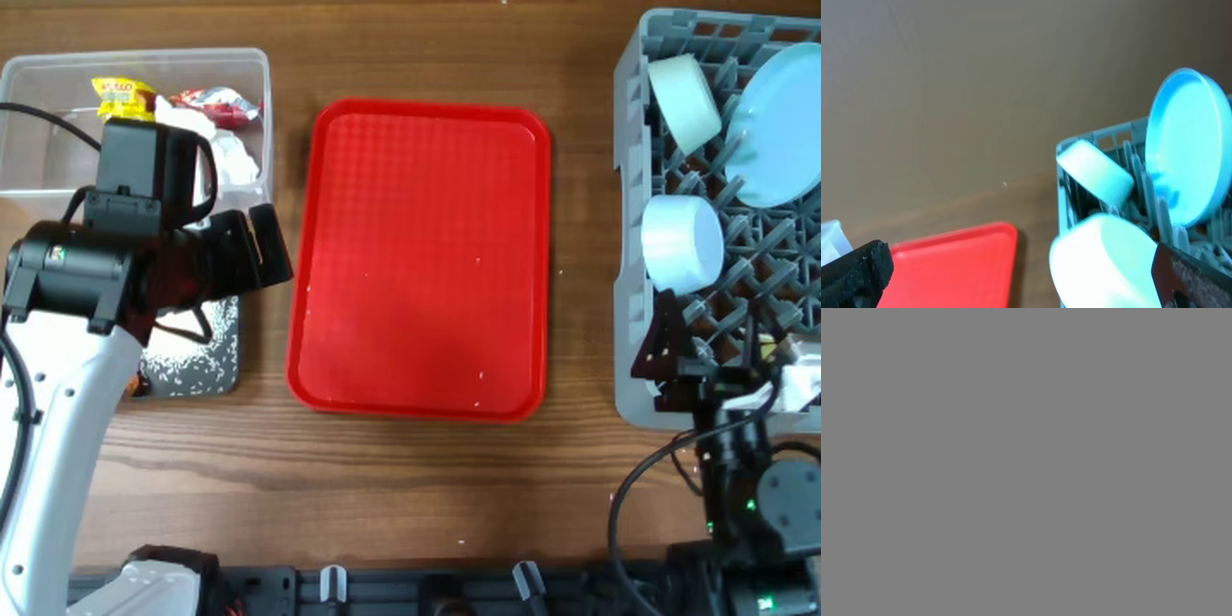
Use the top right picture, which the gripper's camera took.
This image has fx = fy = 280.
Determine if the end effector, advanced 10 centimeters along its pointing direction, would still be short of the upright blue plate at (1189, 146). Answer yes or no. yes
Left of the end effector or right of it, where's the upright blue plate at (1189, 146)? right
